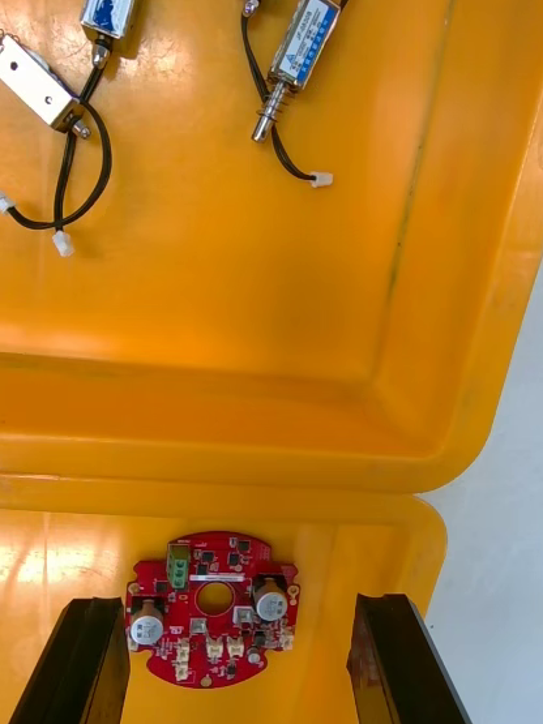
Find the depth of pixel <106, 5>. About 17.1 centimeters
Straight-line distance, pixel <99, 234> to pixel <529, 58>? About 16.2 centimeters
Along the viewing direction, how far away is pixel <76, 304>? About 21.5 centimeters
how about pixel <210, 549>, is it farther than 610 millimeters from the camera No
